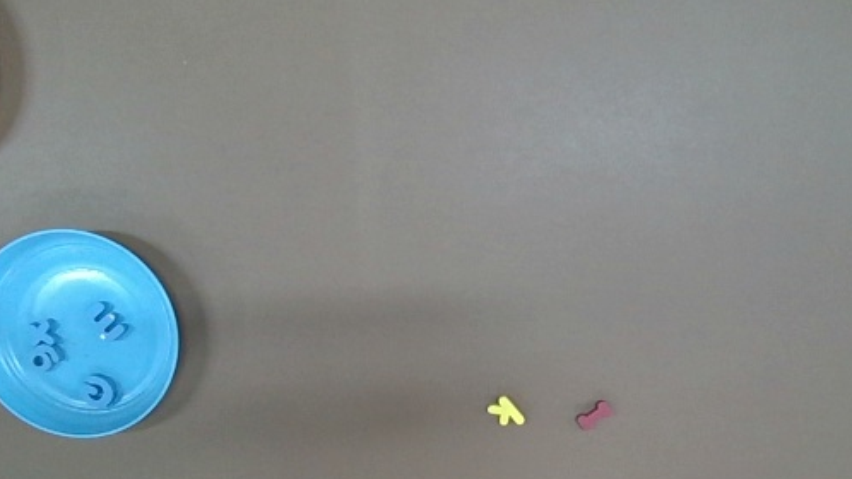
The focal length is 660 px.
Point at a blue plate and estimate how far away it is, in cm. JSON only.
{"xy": [9, 305], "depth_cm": 61.8}
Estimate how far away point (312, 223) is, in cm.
61.5
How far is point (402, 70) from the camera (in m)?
0.590
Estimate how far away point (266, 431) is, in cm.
65.0
